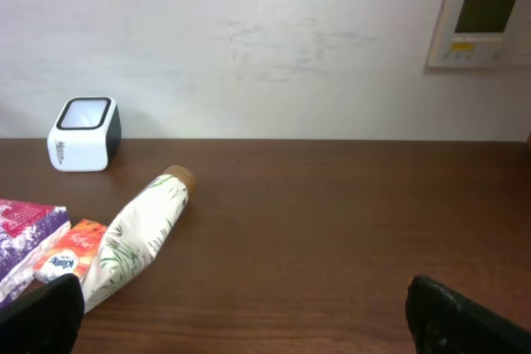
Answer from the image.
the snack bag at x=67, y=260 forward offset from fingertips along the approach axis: 16.9 cm.
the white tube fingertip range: 26.1 cm.
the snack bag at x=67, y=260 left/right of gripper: Left.
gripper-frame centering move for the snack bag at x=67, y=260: Left 16.6 cm, down 12.8 cm.
